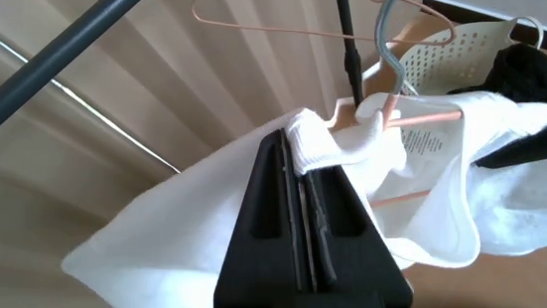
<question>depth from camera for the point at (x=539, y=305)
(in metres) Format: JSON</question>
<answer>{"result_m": 1.02}</answer>
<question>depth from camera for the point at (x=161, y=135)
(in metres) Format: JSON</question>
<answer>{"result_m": 0.85}</answer>
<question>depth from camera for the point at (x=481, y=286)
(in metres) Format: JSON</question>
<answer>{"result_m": 1.08}</answer>
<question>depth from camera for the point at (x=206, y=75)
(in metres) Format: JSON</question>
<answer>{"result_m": 0.83}</answer>
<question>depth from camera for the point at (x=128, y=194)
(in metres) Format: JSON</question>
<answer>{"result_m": 0.88}</answer>
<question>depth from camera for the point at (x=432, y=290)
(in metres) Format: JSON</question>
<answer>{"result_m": 1.12}</answer>
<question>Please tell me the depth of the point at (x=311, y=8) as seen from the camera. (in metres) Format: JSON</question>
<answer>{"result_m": 0.90}</answer>
